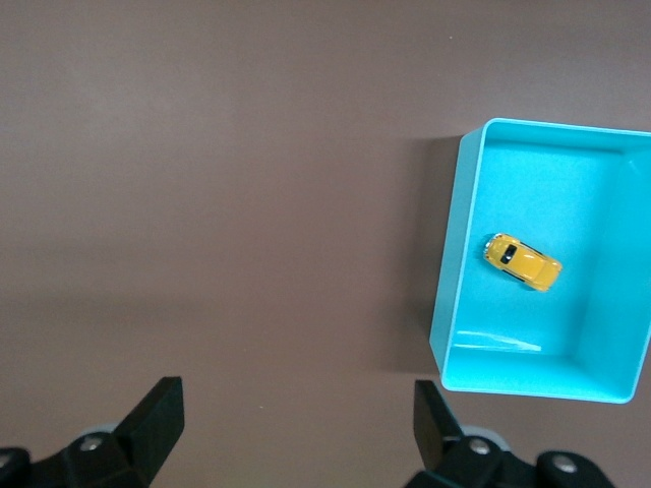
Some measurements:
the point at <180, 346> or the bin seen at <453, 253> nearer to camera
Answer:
the bin seen at <453, 253>
